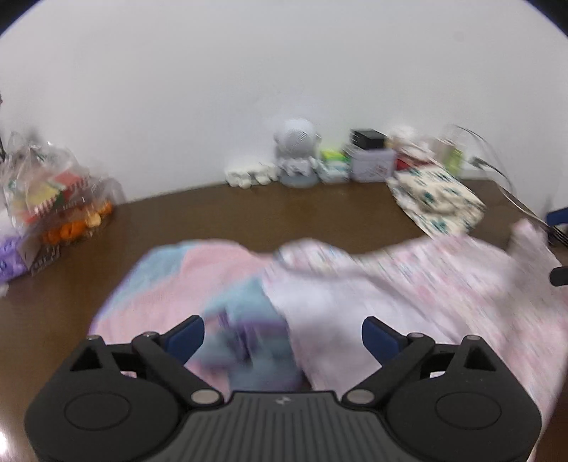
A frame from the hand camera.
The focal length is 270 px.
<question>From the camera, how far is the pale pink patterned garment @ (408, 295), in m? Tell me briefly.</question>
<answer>0.258 meters, roughly.</answer>
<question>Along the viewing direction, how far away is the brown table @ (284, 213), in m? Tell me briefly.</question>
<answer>Maybe 0.435 meters.</answer>
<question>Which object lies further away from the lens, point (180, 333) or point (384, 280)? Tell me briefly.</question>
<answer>Looks like point (384, 280).</answer>
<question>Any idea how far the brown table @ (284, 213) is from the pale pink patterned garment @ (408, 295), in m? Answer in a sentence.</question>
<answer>I'd say 0.248 meters.</answer>
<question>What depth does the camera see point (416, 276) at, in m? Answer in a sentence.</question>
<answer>The camera is 0.276 meters from point (416, 276).</answer>
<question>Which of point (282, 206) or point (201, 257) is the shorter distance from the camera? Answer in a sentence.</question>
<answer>Point (201, 257) is the nearer one.</answer>
